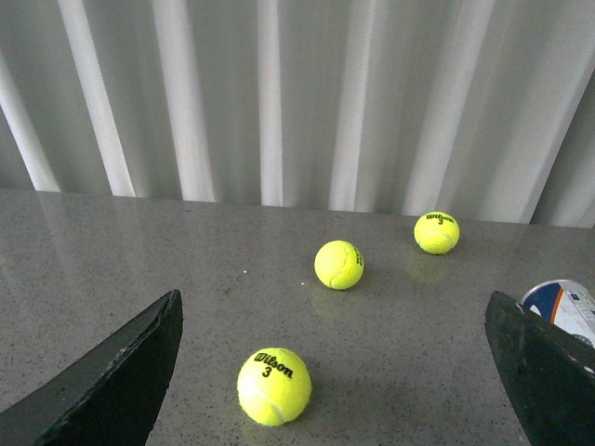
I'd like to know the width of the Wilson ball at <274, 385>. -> 6.7 centimeters
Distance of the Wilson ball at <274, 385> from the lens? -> 31.9 centimeters
